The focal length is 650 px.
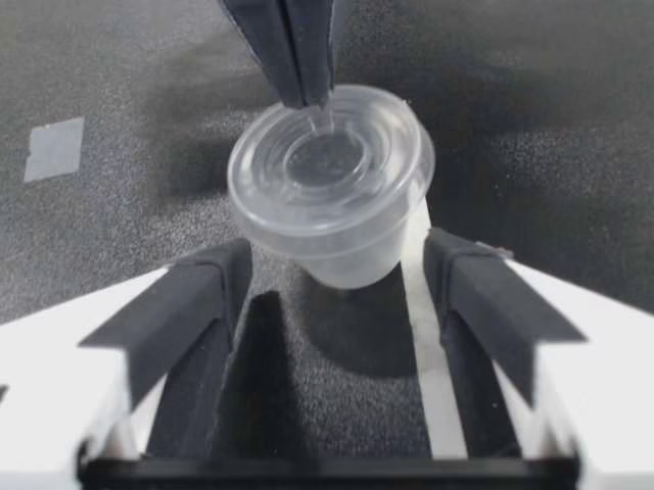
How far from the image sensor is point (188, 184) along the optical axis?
0.603 ft

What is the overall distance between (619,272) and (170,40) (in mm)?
152

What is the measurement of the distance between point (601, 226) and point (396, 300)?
0.05 metres

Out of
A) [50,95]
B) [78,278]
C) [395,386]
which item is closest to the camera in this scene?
[395,386]

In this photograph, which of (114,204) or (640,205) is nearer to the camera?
(640,205)

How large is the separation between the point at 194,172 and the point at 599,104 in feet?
0.36

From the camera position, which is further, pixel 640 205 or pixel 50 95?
pixel 50 95

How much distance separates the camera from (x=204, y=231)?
0.17 meters

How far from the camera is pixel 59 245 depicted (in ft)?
0.60

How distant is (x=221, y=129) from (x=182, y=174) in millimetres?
18

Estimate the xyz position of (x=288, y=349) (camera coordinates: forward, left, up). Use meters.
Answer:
(0.156, 0.008, -0.023)

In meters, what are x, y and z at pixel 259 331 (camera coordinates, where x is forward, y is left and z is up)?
(0.160, 0.016, -0.019)

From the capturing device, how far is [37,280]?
0.18 metres

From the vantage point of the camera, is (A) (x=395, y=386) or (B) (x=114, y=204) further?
(B) (x=114, y=204)

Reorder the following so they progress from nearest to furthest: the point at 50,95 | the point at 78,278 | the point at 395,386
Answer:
the point at 395,386 → the point at 78,278 → the point at 50,95

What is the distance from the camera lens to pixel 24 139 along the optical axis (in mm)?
204

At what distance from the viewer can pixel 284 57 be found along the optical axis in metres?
0.11

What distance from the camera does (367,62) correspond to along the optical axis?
0.19m

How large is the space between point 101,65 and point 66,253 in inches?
2.73

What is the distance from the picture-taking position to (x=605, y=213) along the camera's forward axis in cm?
15.7

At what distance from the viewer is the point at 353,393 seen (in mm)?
148

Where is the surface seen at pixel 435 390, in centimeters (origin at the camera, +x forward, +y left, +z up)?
(14.5, -2.5, -3.0)

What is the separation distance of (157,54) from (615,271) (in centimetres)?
15.1
